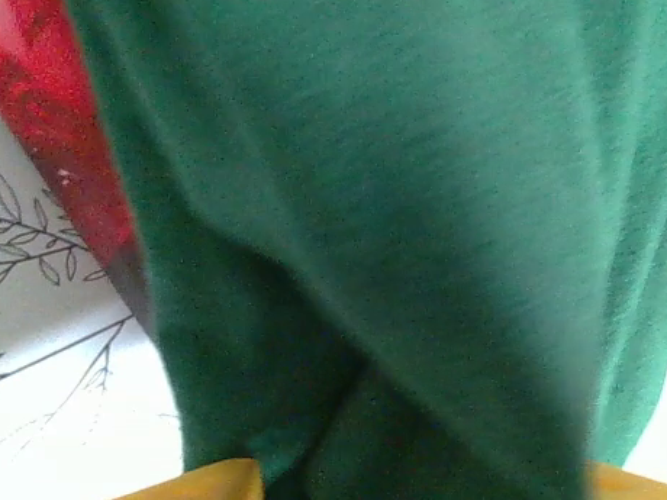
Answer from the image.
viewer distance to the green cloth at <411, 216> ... 6.7 cm
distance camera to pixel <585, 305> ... 6.8 cm
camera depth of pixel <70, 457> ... 12.4 cm
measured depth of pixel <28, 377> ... 11.9 cm
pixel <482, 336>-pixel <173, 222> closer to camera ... Pixel <482, 336>
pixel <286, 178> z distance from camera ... 7.2 cm
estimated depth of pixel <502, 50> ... 6.8 cm
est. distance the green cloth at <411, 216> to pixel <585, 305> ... 2.5 cm
